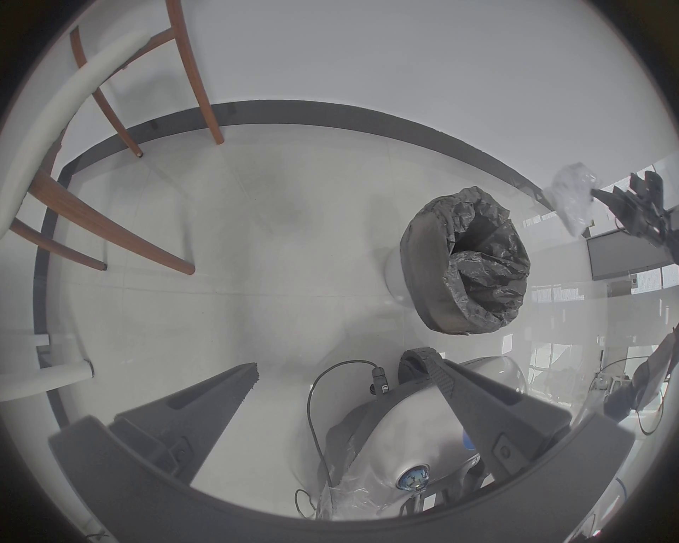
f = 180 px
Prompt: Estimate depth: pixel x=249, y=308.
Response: approximately 387 millimeters

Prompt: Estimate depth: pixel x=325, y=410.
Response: approximately 381 millimeters

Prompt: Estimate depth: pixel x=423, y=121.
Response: approximately 448 millimeters

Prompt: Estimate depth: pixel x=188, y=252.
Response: approximately 372 millimeters

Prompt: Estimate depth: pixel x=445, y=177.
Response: approximately 552 millimeters

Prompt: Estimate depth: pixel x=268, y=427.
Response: approximately 349 millimeters

